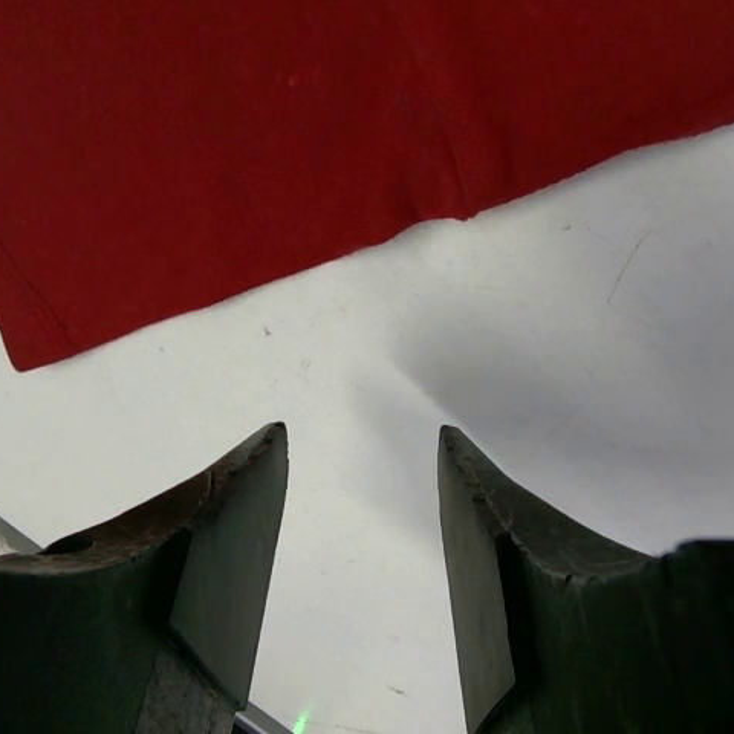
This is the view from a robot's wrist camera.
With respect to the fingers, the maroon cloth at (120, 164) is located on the left.
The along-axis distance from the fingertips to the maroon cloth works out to 7.1 centimetres.
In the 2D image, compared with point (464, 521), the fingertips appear higher.
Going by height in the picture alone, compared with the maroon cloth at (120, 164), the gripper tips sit lower.
